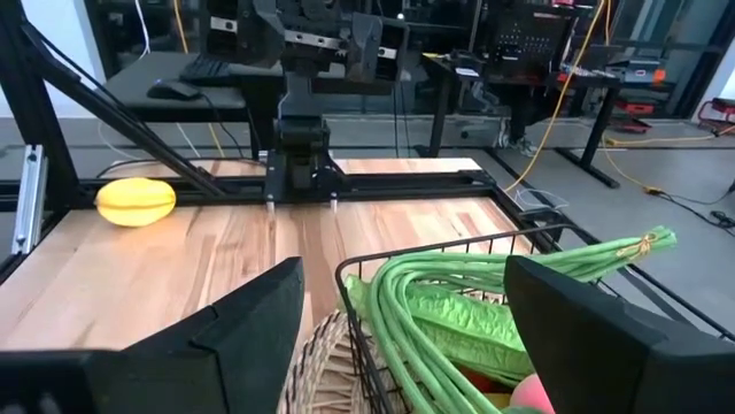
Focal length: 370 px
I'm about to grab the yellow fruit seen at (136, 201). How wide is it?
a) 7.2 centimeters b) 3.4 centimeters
a) 7.2 centimeters

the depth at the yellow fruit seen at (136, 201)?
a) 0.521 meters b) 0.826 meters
a) 0.521 meters

